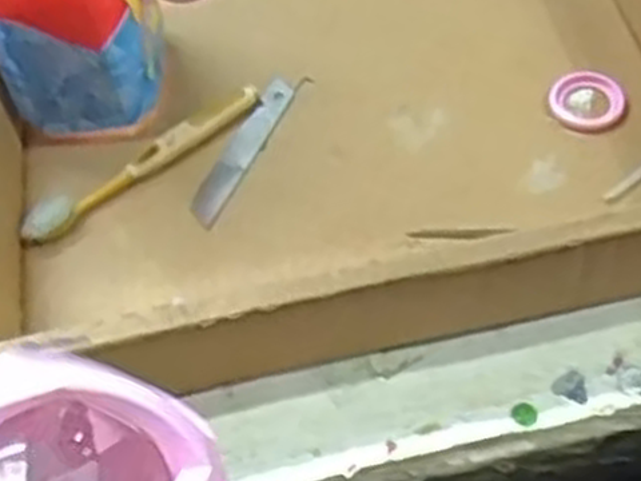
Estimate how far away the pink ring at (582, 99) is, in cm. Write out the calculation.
Endpoints: (546, 102), (627, 102)
Real size: about 4.1 cm
Apparent size = 627 - 546 = 81 px
Focal length: about 1050 px
Distance from the camera = focal length * real size / apparent size = 1050 * 4.1 / 81 = 53.1 cm
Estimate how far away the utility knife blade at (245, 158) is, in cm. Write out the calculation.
Endpoints: (286, 82), (196, 220)
Real size: about 8.4 cm
Apparent size = sqrt((286 - 196)^2 + (220 - 82)^2) = 165 px
Distance from the camera = focal length * real size / apparent size = 1050 * 8.4 / 165 = 53.5 cm
